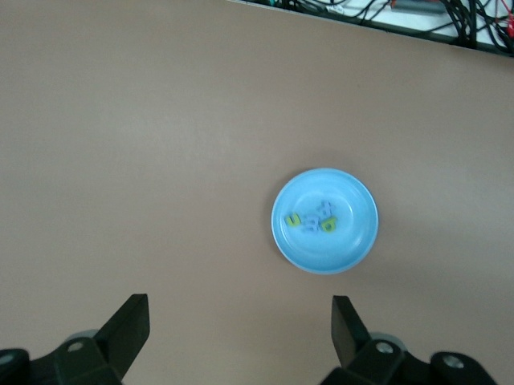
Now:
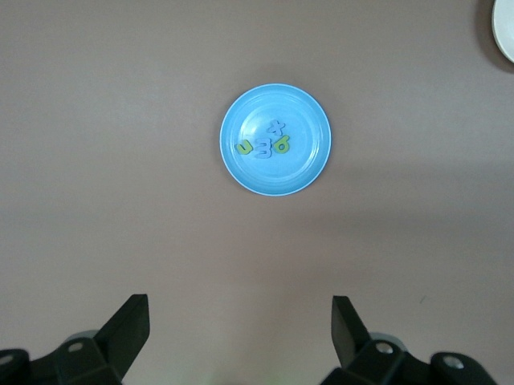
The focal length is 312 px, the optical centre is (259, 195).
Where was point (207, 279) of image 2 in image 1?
[228, 338]
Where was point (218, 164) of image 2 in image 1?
[264, 230]
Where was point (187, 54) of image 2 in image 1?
[258, 126]
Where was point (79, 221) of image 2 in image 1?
[119, 256]
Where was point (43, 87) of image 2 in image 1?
[121, 129]
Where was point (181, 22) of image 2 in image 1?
[259, 98]
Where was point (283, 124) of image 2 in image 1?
[334, 207]
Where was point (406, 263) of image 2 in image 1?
hidden
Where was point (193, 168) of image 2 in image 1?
[240, 229]
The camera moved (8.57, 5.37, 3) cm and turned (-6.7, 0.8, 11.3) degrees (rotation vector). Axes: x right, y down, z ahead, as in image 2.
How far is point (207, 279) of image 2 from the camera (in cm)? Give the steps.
In image 1: (228, 338)
Lens distortion: small
With the camera's turn undone = (228, 338) rotated by (6.7, -0.8, -11.3) degrees = (249, 300)
Shift in x = 249 − 207 = 42 px
Pixels from centre = 249 − 259 = -10 px
Depth = (focal length × move right − pixels from centre × move ahead) / shift = (312 × 8.57 − (-10) × 3) / 42 = (2673.84 − (-30)) / 42 = 2703.84 / 42 = 64.4 cm
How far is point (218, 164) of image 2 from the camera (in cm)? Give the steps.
In image 1: (264, 230)
Lens distortion: small
With the camera's turn undone = (264, 230) rotated by (6.7, -0.8, -11.3) degrees = (263, 192)
Shift in x = 263 − 218 = 45 px
Pixels from centre = 263 − 259 = 4 px
Depth = (focal length × move right − pixels from centre × move ahead) / shift = (312 × 8.57 − 4 × 3) / 45 = (2673.84 − 12) / 45 = 2661.84 / 45 = 59.2 cm
